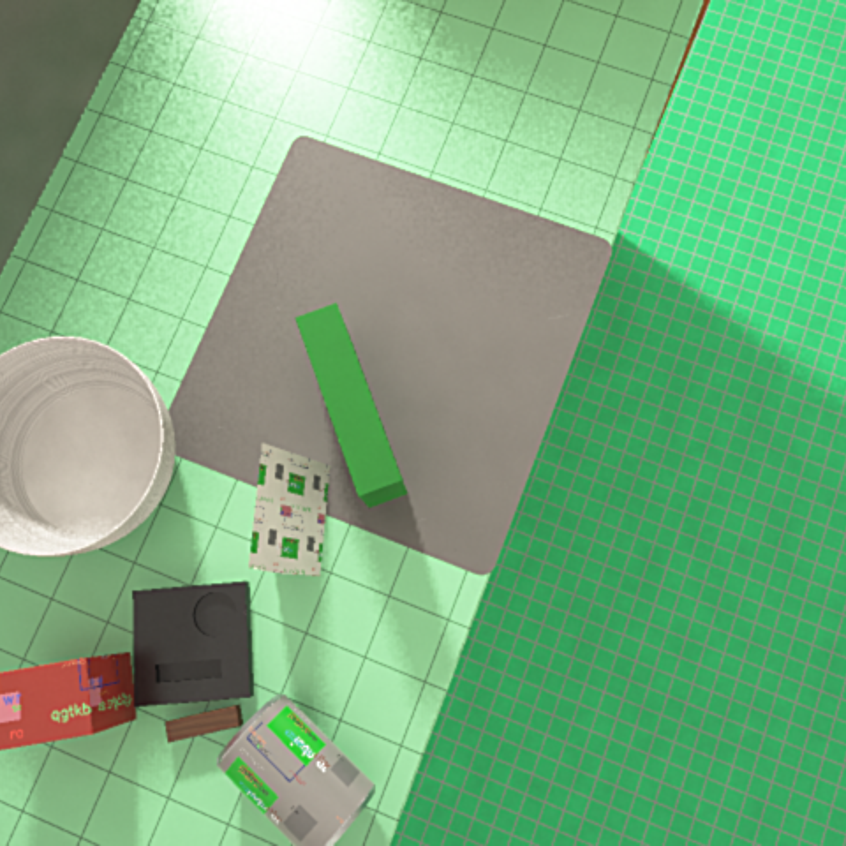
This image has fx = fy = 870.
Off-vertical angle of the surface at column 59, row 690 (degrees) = 90
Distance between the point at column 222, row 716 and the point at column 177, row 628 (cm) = 8.3
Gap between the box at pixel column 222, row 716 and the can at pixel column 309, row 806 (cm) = 0.7
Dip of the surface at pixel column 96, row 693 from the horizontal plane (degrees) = 88
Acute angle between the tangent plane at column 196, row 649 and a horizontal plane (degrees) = 1
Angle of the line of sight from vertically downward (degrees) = 12
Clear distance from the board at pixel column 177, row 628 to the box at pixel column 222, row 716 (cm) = 0.6
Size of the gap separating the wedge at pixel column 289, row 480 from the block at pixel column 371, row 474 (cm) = 2.0
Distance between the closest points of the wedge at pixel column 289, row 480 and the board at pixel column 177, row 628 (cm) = 2.3
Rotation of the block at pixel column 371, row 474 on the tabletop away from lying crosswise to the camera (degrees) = 70
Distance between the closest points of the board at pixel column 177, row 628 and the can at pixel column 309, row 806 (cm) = 1.7
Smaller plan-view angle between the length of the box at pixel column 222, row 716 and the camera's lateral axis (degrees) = 13
